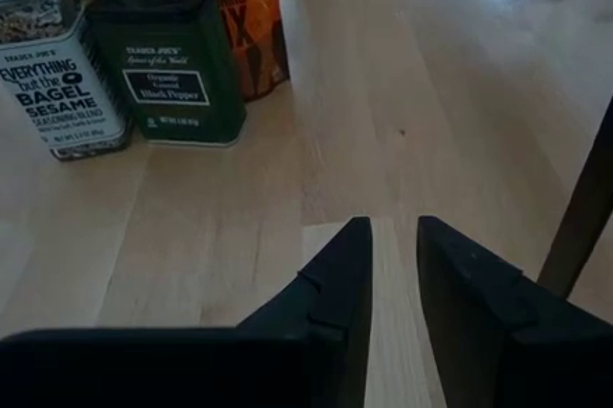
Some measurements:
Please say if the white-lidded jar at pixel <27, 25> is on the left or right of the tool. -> left
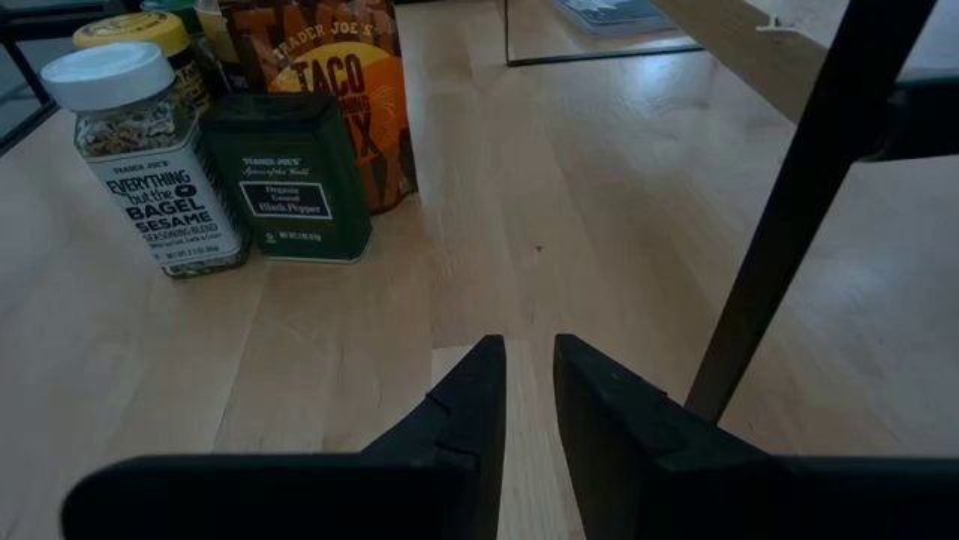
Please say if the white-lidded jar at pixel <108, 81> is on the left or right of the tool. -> left
